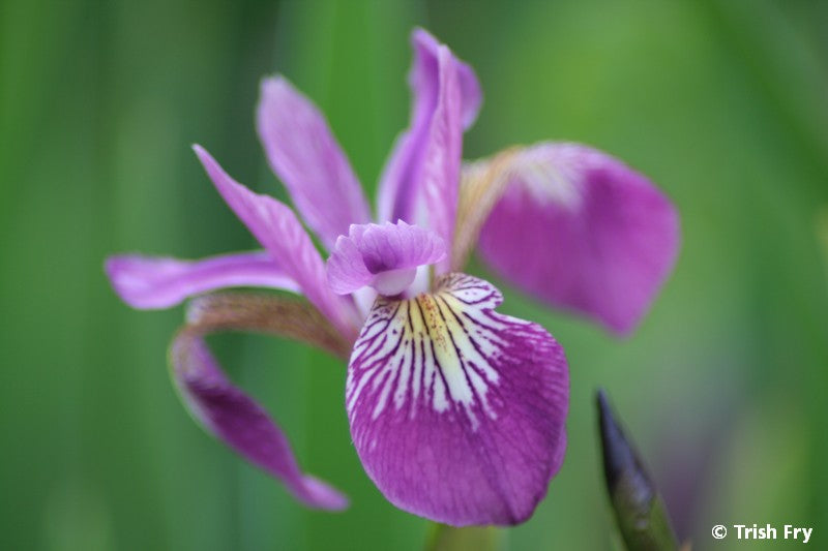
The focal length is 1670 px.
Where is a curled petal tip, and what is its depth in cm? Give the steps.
Position in the image: (382, 257)
Opposite edges: (327, 270), (444, 243)
Apparent span = √((444 - 327)² + (270 - 243)²) = 120 px
Actual span ≈ 1.6 cm
Depth = focal length × actual span / apparent span = 1670 × 1.6 / 120 = 22.3 cm
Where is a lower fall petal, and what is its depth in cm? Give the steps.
Position in the image: (457, 405)
Opposite edges: (414, 298), (505, 523)
Apparent span = √((505 - 414)² + (523 - 298)²) = 243 px
Actual span ≈ 3.1 cm
Depth = focal length × actual span / apparent span = 1670 × 3.1 / 243 = 21.3 cm
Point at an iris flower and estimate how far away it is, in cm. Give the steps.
Position in the image: (416, 294)
Opposite edges: (126, 302), (673, 256)
Apparent span = √((673 - 126)² + (302 - 256)²) = 549 px
Actual span ≈ 8.2 cm
Depth = focal length × actual span / apparent span = 1670 × 8.2 / 549 = 24.9 cm
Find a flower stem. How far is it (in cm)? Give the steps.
Position in the image: (465, 539)
Opposite edges: (429, 539), (504, 539)
Apparent span = 504 - 429 = 75 px
Actual span ≈ 1.1 cm
Depth = focal length × actual span / apparent span = 1670 × 1.1 / 75 = 24.5 cm
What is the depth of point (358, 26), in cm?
33.1
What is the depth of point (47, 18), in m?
0.316
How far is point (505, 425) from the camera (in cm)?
21.2
